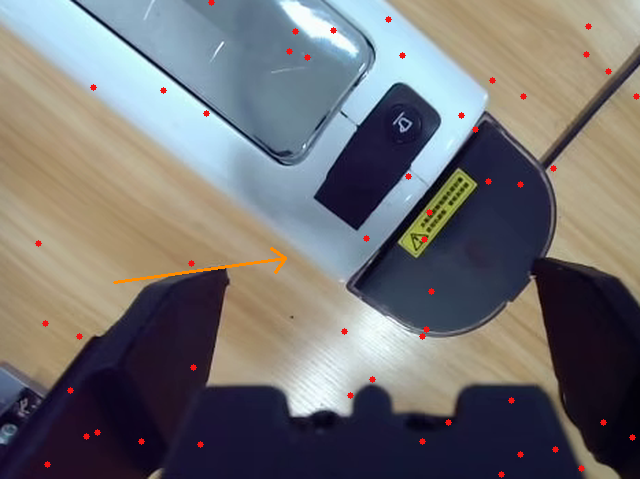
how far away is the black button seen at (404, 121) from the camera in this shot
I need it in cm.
~13.9cm.
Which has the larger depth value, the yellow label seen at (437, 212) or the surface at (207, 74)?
The yellow label seen at (437, 212).
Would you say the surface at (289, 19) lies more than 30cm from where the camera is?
No.
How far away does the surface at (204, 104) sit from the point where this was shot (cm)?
~15.1cm.
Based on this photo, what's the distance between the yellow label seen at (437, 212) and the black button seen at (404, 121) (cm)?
~6.5cm.
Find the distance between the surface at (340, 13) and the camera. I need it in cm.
~14.5cm.
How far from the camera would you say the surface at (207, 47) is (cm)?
~14.6cm.
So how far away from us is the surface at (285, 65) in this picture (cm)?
~14.3cm.
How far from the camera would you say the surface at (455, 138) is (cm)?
~14.1cm.
